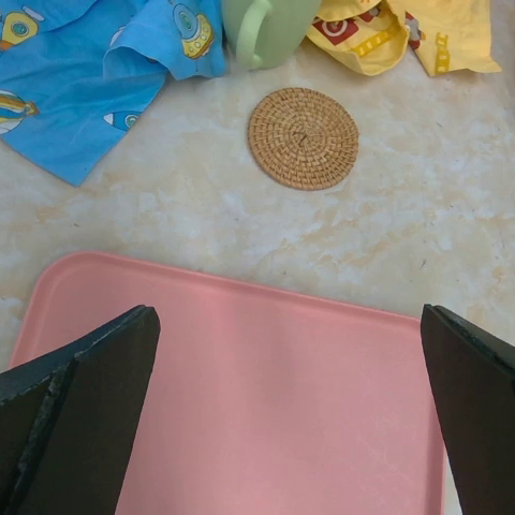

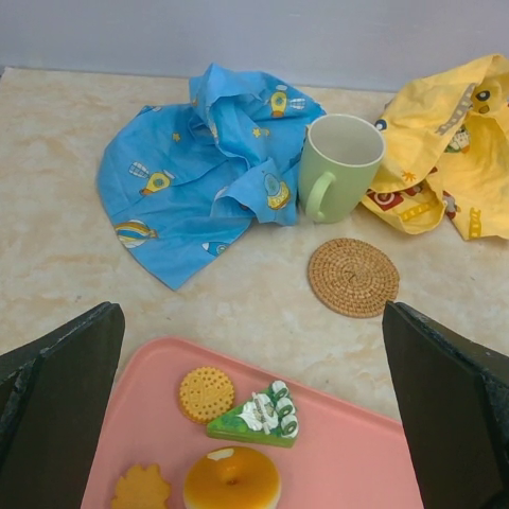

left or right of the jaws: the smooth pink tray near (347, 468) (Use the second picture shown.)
Right

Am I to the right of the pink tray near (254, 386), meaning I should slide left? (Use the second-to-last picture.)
Yes

